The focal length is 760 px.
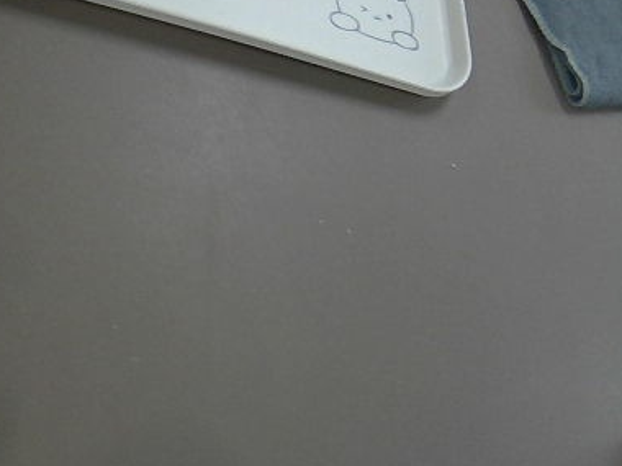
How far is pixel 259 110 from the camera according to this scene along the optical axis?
38.5cm

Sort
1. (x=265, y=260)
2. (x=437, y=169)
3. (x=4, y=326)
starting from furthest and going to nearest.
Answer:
1. (x=437, y=169)
2. (x=265, y=260)
3. (x=4, y=326)

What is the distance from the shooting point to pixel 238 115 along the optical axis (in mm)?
378

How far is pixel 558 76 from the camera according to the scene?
51.3 cm

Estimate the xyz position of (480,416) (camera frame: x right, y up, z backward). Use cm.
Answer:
(8.3, -9.1, -37.8)

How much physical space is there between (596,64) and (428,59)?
13.9 centimetres

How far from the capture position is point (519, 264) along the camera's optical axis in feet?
1.418

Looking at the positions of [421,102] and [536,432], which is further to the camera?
[421,102]

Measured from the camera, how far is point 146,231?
1.083 ft

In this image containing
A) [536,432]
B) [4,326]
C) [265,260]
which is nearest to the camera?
[4,326]

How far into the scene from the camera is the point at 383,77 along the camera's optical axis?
424mm

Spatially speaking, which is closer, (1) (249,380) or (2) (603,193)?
(1) (249,380)

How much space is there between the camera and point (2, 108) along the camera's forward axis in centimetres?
31.9

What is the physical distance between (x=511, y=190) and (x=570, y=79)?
0.108m

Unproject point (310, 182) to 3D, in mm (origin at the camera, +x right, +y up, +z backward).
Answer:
(-1, 25, -384)

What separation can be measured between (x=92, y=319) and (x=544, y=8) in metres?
0.377

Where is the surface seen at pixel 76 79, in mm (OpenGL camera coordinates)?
(-107, 70, -342)

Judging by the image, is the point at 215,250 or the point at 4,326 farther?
the point at 215,250

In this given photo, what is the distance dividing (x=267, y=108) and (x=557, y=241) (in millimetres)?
191

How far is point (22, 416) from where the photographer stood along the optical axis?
0.907ft

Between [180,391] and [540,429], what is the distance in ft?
0.635

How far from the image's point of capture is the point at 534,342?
41.5 centimetres

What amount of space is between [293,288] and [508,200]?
0.524ft
